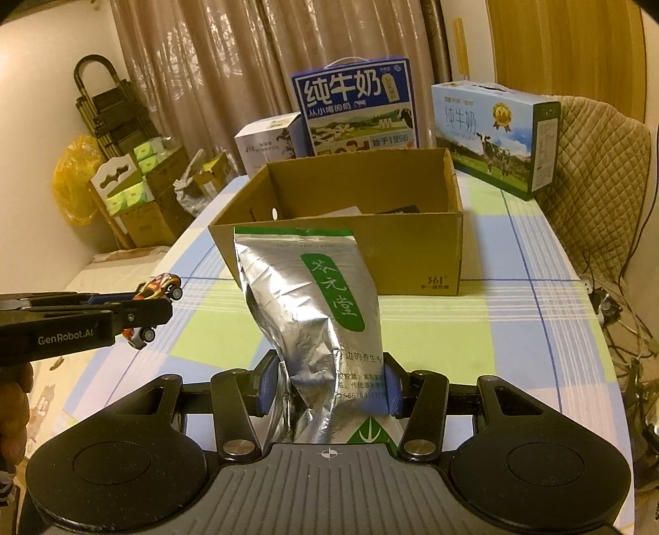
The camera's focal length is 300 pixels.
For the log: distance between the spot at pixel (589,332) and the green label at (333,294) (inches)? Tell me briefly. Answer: That's roughly 14.4 in.
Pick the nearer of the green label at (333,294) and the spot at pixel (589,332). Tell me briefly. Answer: Going with the green label at (333,294).
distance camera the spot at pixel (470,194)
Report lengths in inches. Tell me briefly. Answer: About 22.3 in.
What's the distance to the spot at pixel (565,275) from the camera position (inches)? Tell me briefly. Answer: The camera is 14.2 in from the spot at pixel (565,275).
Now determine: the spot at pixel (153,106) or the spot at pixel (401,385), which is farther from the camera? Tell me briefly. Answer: I think the spot at pixel (153,106).
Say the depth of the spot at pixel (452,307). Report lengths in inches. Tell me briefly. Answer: Around 14.8 in.
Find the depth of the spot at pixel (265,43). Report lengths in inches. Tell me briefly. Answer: It's about 46.2 in away.
